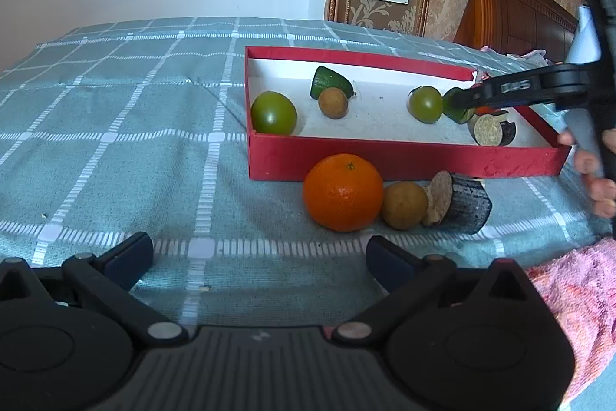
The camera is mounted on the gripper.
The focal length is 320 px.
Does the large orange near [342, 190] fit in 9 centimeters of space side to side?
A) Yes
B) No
A)
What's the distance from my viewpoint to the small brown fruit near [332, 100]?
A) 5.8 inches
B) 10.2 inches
B)
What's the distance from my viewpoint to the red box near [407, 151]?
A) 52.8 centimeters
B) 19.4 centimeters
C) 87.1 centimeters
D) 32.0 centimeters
B)
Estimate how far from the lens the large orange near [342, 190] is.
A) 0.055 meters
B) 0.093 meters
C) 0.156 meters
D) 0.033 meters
C)
